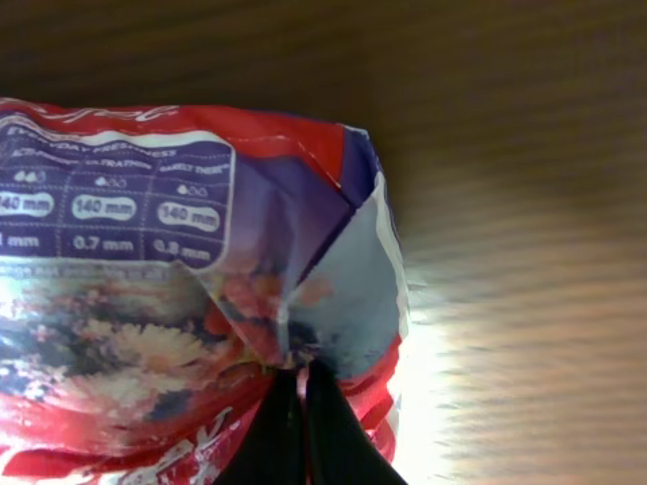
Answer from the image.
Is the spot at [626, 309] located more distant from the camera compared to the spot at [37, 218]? Yes
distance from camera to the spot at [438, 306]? 10.9 centimetres
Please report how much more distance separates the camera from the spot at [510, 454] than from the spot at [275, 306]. 4.6 centimetres
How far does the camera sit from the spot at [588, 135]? 9.3 centimetres
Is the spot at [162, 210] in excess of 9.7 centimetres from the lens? No
